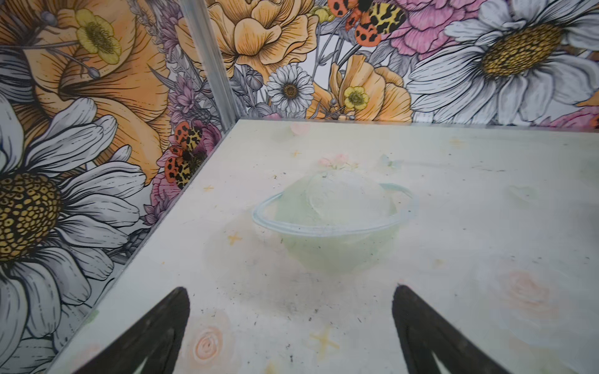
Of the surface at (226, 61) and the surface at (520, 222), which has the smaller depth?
the surface at (520, 222)

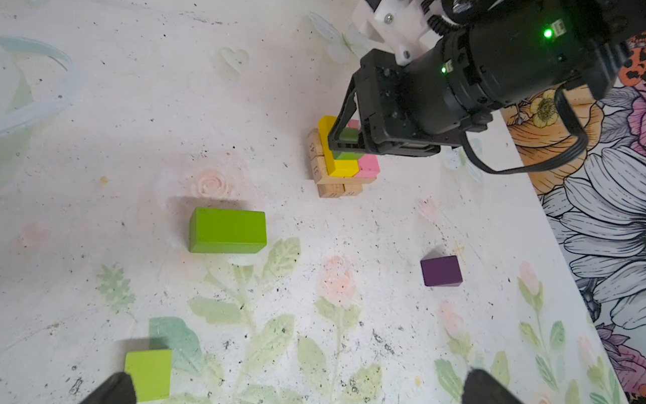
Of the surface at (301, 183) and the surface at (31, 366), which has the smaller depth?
the surface at (31, 366)

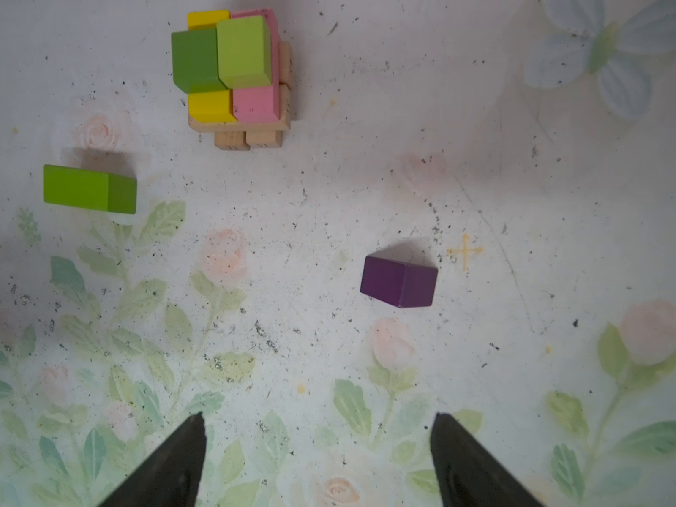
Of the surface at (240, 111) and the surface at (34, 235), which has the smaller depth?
the surface at (240, 111)

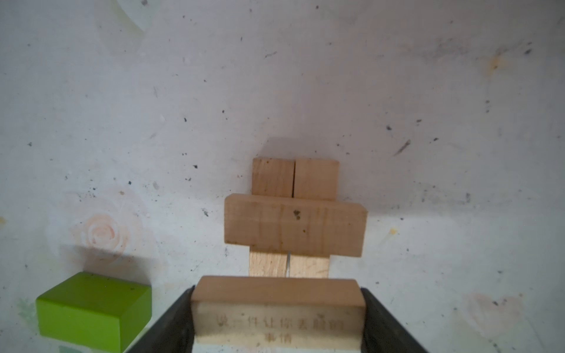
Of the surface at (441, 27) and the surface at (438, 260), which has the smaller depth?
the surface at (441, 27)

